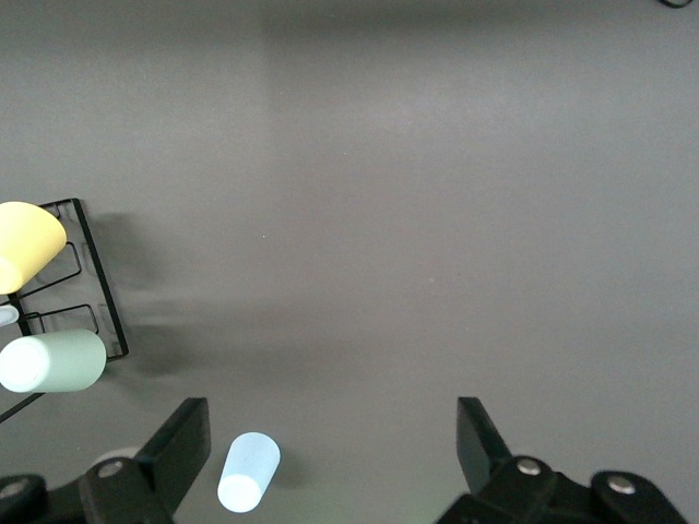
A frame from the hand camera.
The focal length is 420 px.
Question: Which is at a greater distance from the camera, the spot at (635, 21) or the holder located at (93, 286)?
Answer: holder located at (93, 286)

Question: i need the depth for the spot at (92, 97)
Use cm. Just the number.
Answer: 53.4

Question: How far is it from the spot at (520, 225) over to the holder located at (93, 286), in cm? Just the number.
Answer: 59.1

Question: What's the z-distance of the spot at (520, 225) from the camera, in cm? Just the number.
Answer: 56.1

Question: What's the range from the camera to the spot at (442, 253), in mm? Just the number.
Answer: 570

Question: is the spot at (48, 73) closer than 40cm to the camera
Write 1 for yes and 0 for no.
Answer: 0

